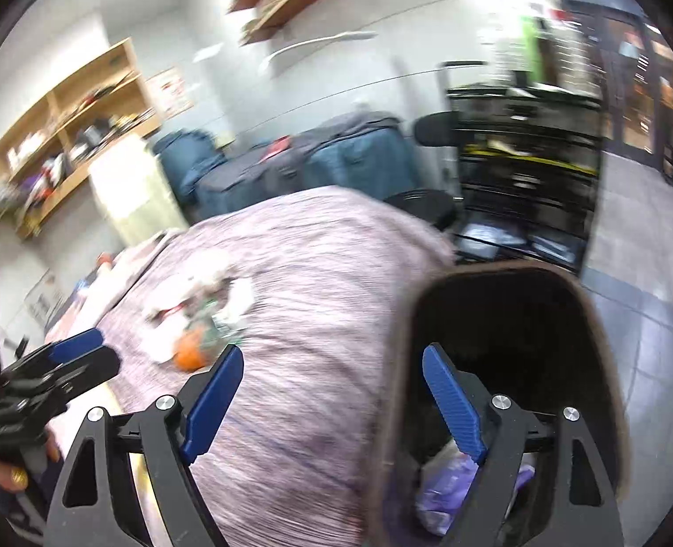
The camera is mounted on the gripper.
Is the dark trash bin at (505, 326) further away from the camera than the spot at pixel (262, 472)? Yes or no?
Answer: yes
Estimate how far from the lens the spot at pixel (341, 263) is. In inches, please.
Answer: 10.3 inches
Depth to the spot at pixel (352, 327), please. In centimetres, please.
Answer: 21.4 centimetres
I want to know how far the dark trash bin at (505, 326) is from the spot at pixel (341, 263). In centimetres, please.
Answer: 22.4 centimetres
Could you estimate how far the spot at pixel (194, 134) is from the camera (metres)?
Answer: 2.229 metres
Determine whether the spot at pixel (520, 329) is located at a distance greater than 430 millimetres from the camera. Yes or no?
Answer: no
